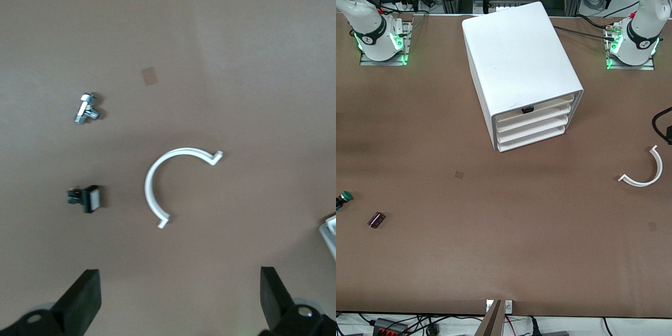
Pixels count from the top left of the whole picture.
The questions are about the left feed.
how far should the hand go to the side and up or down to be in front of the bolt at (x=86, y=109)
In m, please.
0.197 to the left / 0.147 up
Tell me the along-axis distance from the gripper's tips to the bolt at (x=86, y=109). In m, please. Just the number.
0.347
